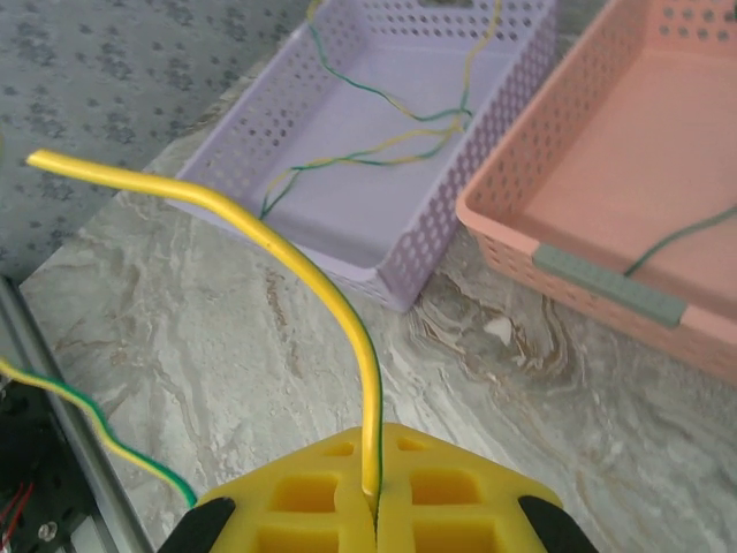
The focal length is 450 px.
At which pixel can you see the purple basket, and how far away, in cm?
[415,247], 32.6 cm

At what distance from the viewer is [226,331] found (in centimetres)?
41.9

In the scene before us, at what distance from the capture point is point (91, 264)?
1.778ft

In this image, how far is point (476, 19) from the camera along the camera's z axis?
455 mm

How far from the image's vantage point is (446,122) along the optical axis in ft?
1.49

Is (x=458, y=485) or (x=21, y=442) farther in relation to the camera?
(x=21, y=442)

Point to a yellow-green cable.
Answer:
(297,257)

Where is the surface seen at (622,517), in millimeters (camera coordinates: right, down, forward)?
(144, 137, 253)

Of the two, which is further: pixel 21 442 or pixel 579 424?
pixel 21 442

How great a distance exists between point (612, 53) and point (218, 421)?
44.9 cm

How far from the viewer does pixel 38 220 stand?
611mm

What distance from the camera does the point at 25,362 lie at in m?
0.49

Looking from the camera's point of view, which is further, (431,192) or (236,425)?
(236,425)

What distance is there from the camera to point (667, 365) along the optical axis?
28.4cm

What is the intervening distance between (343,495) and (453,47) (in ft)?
1.73

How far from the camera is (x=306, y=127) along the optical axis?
529 millimetres

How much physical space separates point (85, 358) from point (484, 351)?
40.5cm

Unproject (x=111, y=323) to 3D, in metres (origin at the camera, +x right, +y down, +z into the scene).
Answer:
(-0.278, 0.049, 0.479)

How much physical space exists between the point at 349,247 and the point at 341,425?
0.16 m
